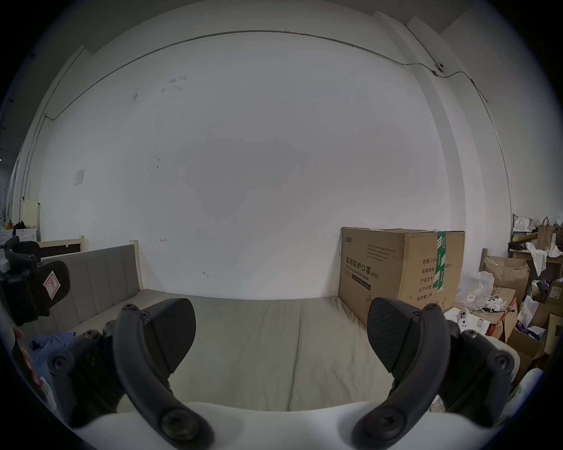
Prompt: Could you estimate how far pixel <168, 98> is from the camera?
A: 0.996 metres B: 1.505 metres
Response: A

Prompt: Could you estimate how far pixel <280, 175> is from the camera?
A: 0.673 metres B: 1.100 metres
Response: B

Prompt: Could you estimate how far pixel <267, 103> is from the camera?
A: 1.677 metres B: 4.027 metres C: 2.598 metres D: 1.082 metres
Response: D

